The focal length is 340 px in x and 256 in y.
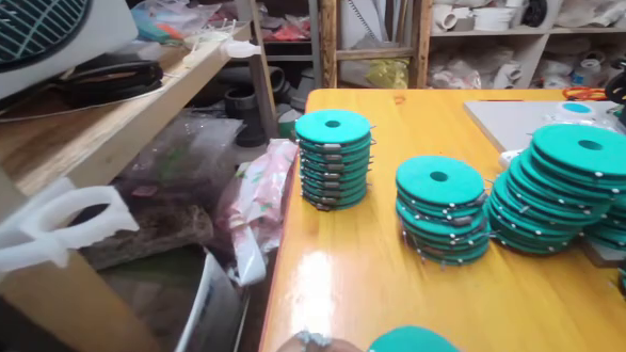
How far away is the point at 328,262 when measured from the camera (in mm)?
374

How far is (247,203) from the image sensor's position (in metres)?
0.46

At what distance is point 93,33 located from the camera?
0.29 m

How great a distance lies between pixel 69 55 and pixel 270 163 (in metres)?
0.30

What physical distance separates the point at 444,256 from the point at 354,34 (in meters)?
1.33

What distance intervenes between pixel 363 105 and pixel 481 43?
1231 millimetres

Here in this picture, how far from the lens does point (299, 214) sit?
0.42m

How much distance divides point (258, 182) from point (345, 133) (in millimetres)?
194

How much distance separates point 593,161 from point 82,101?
39.2 centimetres

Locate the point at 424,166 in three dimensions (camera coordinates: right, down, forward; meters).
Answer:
(0.110, -0.011, 0.340)

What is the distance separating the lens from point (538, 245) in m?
0.34

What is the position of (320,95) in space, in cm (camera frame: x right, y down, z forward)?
(1.7, -21.9, 68.4)

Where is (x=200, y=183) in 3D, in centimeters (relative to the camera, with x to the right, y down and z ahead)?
(-17.4, 1.2, 56.8)

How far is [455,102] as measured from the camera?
0.63 m

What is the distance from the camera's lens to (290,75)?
1.40 metres

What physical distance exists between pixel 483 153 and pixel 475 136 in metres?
0.06

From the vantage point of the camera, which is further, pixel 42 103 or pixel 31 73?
pixel 42 103

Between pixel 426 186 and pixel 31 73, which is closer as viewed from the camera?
pixel 31 73

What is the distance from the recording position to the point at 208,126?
665 mm

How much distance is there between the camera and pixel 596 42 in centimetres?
146.7
